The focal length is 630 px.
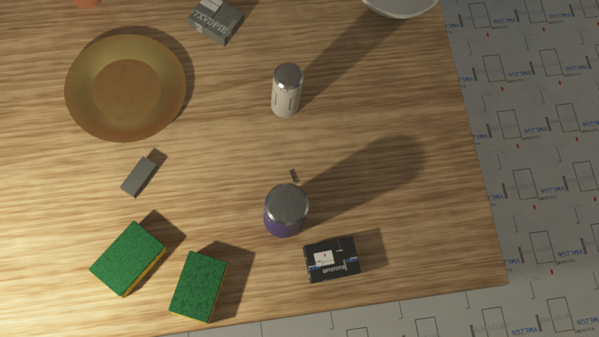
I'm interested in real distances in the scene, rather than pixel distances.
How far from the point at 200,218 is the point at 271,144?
0.641 feet

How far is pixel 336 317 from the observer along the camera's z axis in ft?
6.491

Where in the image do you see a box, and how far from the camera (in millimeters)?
[331,259], 1106 millimeters

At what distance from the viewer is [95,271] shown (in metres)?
1.060

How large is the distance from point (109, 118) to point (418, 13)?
0.634m

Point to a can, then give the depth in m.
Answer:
[286,89], 1.092 m

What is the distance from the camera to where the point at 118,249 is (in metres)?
1.074

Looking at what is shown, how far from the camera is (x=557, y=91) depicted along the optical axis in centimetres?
229.6

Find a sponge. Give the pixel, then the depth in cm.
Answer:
[128, 259], 107.0 cm

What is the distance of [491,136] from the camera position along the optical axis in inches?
87.34

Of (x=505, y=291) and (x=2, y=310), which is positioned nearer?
(x=2, y=310)

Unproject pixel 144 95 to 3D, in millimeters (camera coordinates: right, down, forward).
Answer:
(-297, -140, 1202)

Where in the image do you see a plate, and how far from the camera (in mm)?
[125, 88], 1203 mm

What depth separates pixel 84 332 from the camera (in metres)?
1.062

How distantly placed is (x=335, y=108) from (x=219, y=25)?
11.06 inches

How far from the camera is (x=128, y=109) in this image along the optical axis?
1.189 m

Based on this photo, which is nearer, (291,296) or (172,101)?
(291,296)

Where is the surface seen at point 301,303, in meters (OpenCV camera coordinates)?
(0.003, 0.239, 1.107)

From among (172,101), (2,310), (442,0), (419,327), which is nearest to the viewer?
(2,310)

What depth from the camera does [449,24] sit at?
7.704 feet

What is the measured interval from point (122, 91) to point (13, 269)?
375 millimetres
